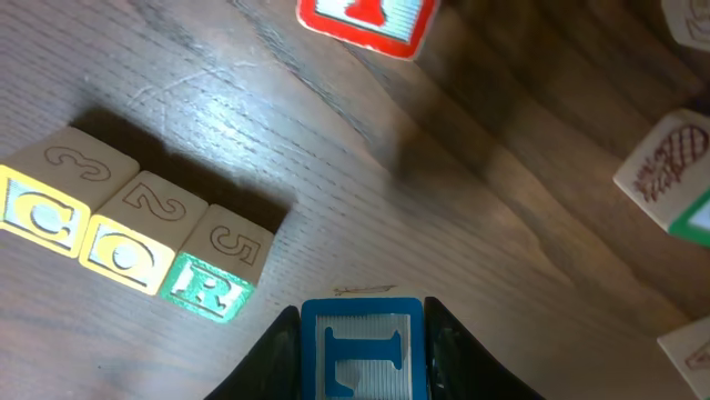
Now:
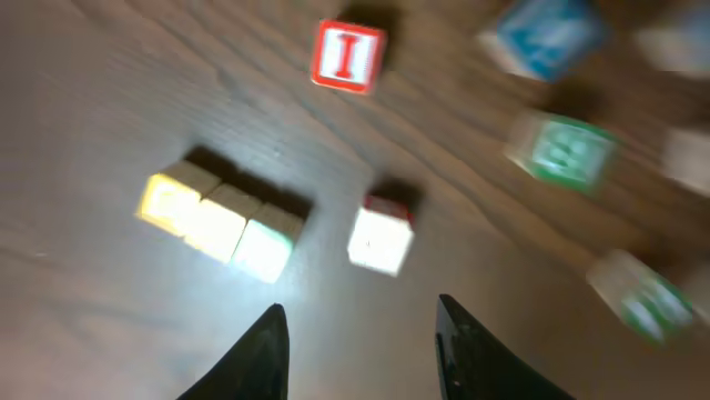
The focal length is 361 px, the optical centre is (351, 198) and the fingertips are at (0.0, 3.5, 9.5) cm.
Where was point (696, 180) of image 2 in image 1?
out of view
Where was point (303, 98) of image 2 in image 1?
[279, 41]
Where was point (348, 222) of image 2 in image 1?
[342, 240]
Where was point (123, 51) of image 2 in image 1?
out of view
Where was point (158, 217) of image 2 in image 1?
[26, 226]
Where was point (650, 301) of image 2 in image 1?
out of view
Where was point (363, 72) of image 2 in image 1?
[407, 16]
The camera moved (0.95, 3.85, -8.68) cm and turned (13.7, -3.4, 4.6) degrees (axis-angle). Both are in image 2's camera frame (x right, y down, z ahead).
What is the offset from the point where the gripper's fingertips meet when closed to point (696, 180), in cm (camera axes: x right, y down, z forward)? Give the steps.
Match in image 1: out of view, so can't triangulate
Estimated depth: about 19.4 cm
Right of the camera: about 18.7 cm
Down from the camera: about -1.0 cm
Offset = (right, down, depth) - fingertips = (18.7, -1.0, 19.4) - (0.0, 3.5, 9.5) = (18.7, -4.5, 9.9) cm
Between the fingers? no
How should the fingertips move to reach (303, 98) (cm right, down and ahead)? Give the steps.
Match in image 1: (279, 41)
Lens distortion: small
Corrected for the turn = (279, 41) rotated by (-13.7, 3.4, -4.6) degrees = (297, 141)
Disparity in y = 141 - 98 = 43 px
Pixels from centre = 141 - 198 = -57 px
Depth = (focal length * move down - pixels from centre * move ahead) / disparity = (361 * 3.85 - (-57) * (-8.68)) / 43 = (1389.85 - 494.76) / 43 = 895.09 / 43 = 20.8 cm
Right of the camera = (x - centre x) * depth / focal length = (303 - 351) * 20.8 / 361 = -2.8 cm
Down from the camera = (y - centre y) * depth / focal length = (98 - 198) * 20.8 / 361 = -5.8 cm
Offset = (right, down, depth) - fingertips = (-2.8, -5.8, 20.8) - (0.0, 3.5, 9.5) = (-2.8, -9.3, 11.3) cm
Between the fingers? no
